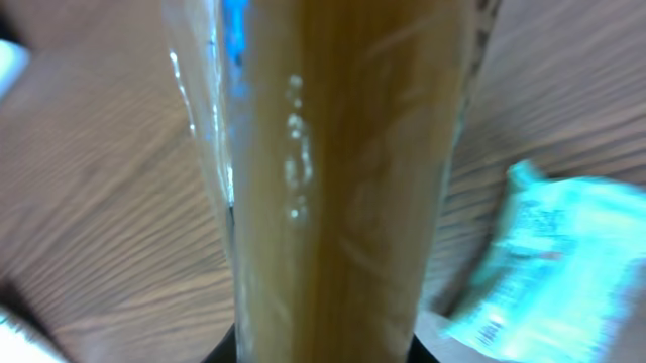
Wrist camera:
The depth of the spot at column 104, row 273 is 30.0 cm.
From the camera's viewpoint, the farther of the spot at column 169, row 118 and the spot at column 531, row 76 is the spot at column 169, row 118.
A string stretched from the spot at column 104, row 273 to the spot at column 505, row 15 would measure 36.8 cm.
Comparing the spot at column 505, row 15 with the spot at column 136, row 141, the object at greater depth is the spot at column 136, row 141.
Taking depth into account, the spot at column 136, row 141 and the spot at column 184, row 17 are 10.1 cm apart.
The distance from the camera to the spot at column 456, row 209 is 20.5 cm.
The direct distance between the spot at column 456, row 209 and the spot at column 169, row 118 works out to 21.1 cm.
